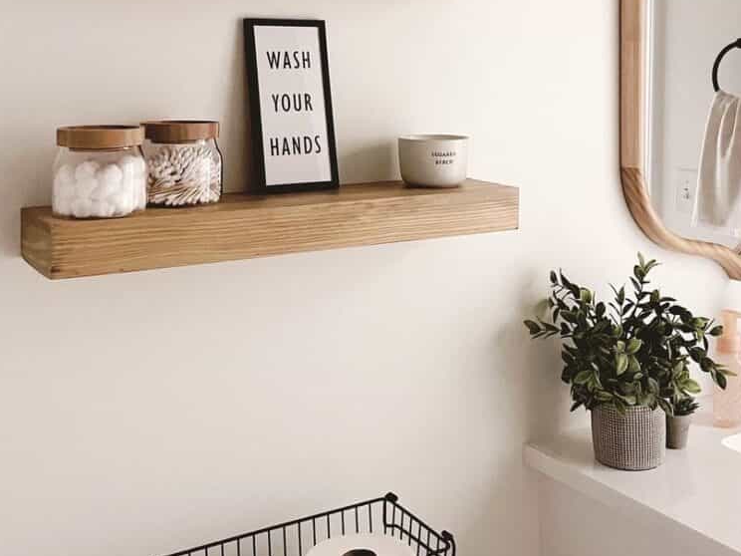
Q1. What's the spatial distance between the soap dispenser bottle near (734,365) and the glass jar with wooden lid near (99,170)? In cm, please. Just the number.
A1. 112.2

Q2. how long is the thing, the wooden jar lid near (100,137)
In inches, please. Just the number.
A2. 3.9

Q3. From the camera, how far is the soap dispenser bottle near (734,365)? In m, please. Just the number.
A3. 2.478

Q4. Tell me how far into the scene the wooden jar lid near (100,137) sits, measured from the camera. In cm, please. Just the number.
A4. 184.7

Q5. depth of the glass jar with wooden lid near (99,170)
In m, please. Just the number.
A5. 1.850

